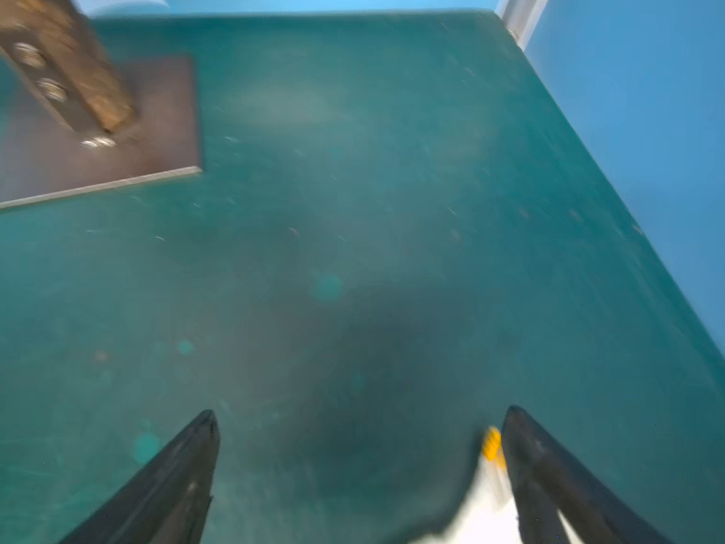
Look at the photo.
In camera coordinates, the brown base plate at (154, 127) has a depth of 10.0 inches.
The distance from the camera to the point at (620, 419) is 7.6 inches.
The camera sees the point at (235, 446) at a depth of 6.5 inches.
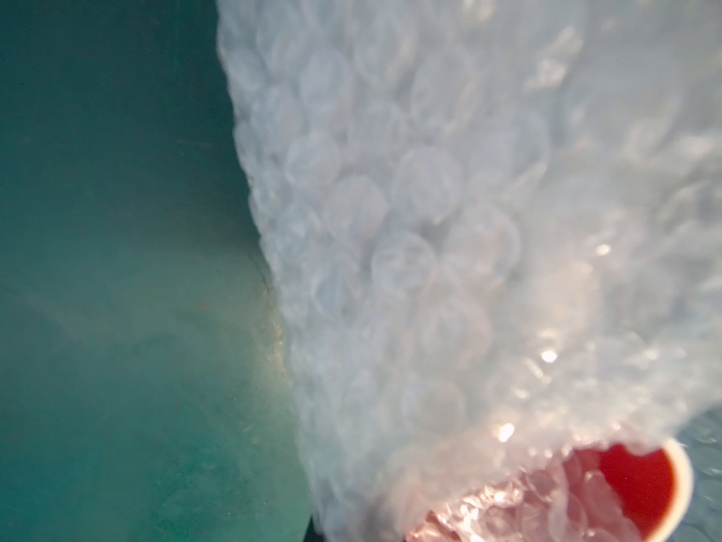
In camera coordinates, the point at (271, 315) has a depth of 5.4 inches.
The distance from the camera to the point at (20, 244) is 4.6 inches.
The camera sees the point at (8, 293) at a depth of 4.8 inches.
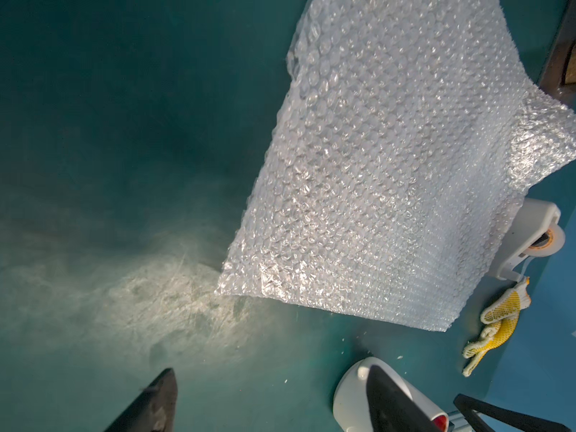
In camera coordinates, the point at (288, 252) has a depth of 6.8 inches.
The distance from the camera to the point at (247, 402) is 8.1 inches.
The camera sees the bubble wrap at (397, 187) at a depth of 8.3 inches.
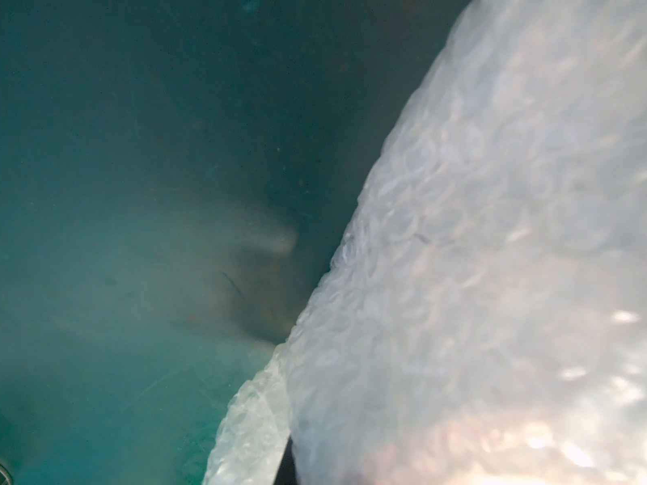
In camera coordinates, the point at (295, 50) has a depth of 3.7 inches.
The distance from the camera to the point at (69, 446) is 7.5 inches.
The camera sees the point at (162, 58) at a depth of 3.7 inches.
